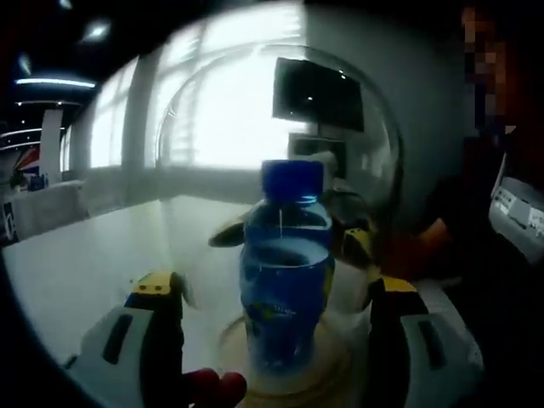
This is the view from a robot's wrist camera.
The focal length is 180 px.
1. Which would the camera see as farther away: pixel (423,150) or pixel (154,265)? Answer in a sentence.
It's pixel (423,150).
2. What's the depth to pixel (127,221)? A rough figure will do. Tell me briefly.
0.55 m.
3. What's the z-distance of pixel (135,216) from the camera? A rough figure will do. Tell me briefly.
Close to 0.63 m.
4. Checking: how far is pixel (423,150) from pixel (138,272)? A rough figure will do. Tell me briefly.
roughly 1.54 m
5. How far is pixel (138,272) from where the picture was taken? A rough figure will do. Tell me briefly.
About 0.28 m.
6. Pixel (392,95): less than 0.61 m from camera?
No
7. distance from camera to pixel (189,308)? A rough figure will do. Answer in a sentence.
The camera is 0.23 m from pixel (189,308).
